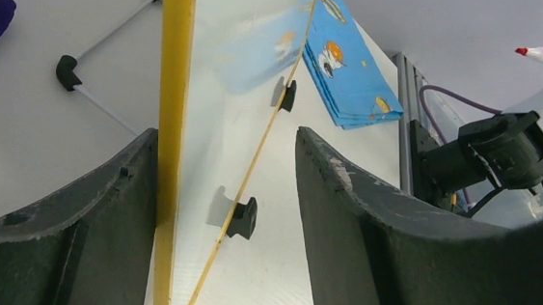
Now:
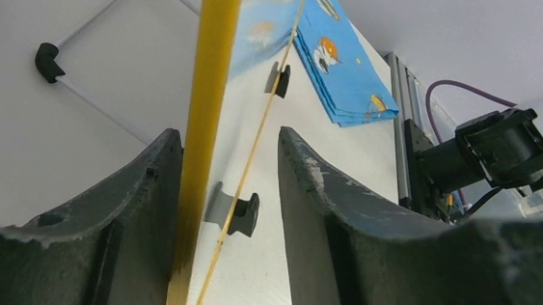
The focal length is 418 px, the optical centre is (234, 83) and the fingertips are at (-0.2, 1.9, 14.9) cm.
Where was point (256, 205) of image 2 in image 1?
[253, 208]
